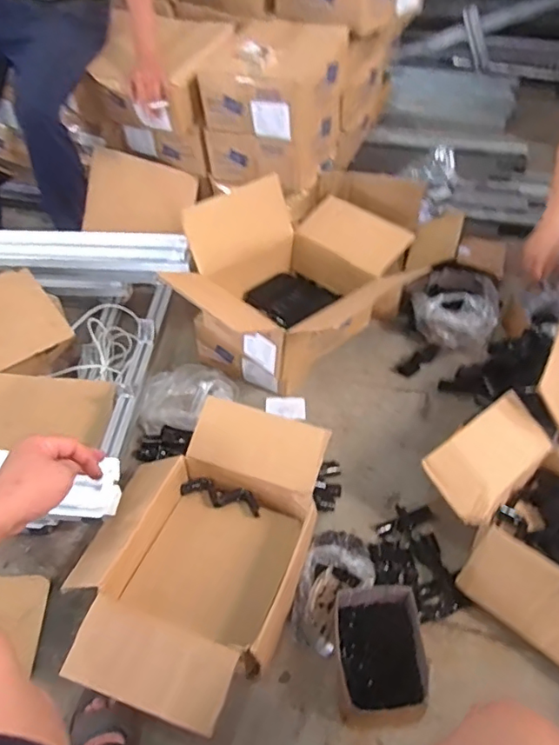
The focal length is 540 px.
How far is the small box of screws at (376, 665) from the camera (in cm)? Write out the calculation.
Opposite edges: (375, 586), (388, 726)
True size ≈ 23.5 cm
Size in pixels = sqrt((388 - 375)^2 + (726 - 586)^2) = 141 px
Depth = focal length * true size / size in pixels = 540 * 23.5 / 141 = 90.0 cm
